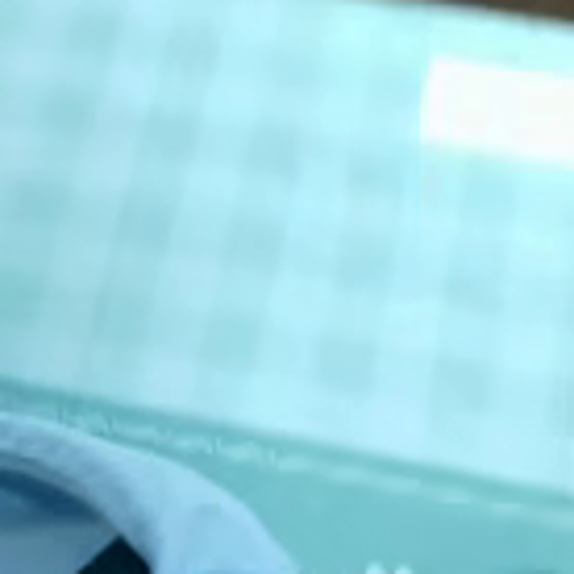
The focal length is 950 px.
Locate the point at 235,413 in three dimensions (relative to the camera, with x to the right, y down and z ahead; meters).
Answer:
(-0.035, 0.086, 0.647)

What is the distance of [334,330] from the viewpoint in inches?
26.82

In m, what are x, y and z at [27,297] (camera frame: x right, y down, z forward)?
(-0.184, 0.007, 0.663)

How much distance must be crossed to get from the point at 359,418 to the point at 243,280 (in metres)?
0.128

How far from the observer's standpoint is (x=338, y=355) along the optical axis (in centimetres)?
67.4

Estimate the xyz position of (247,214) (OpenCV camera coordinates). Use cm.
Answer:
(-2.9, -5.3, 70.9)

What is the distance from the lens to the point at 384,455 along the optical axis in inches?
25.49

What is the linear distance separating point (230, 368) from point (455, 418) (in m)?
0.156

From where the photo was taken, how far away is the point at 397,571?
24.20 inches

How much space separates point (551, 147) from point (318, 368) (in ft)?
0.829

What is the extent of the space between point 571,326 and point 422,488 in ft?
0.537

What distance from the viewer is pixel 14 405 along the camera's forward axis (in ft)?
2.067

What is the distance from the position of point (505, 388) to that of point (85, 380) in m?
0.289

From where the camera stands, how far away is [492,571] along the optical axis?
0.622m

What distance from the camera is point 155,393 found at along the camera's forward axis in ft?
2.120

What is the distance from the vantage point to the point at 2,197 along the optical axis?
2.266 ft

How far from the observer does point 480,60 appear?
2.567ft

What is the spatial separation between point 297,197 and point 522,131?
18.0cm
